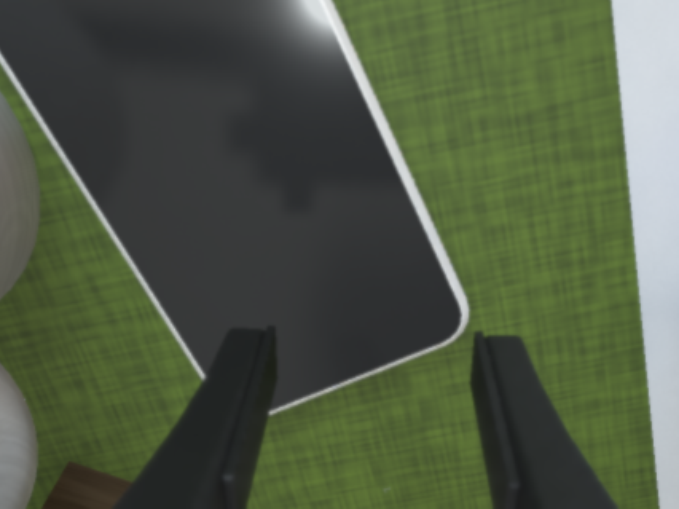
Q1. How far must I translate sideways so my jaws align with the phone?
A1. left 3.6cm

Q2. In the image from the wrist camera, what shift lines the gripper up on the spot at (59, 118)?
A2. left 7.2cm; up 3.2cm

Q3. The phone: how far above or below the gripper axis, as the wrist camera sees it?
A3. up 2.7cm

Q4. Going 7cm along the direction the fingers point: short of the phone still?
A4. no

